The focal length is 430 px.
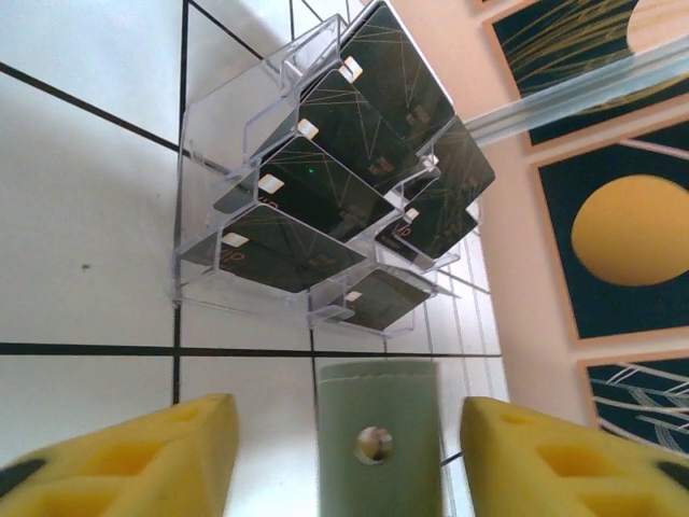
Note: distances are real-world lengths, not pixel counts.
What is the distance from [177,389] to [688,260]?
72.9 cm

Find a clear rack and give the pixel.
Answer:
(210,150)

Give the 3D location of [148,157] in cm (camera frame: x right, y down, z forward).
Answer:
(-9.1, -4.8, 19.7)

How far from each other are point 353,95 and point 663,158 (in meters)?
0.698

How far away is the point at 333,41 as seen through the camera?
17.7 cm

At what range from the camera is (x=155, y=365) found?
6.98 inches

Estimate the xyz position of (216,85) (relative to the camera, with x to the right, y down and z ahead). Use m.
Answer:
(-0.074, -0.103, 0.249)

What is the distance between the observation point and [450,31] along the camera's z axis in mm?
596

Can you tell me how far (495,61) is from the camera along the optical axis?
0.663m

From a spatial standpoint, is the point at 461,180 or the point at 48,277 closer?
the point at 48,277

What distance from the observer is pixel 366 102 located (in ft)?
0.627

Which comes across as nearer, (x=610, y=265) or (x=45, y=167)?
(x=45, y=167)

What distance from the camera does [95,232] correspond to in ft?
0.552

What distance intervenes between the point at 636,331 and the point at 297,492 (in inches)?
24.21

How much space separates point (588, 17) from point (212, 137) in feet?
2.042

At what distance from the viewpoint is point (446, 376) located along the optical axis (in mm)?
454

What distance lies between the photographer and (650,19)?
61.1 centimetres

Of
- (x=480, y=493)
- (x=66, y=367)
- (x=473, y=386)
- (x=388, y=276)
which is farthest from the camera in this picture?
(x=473, y=386)
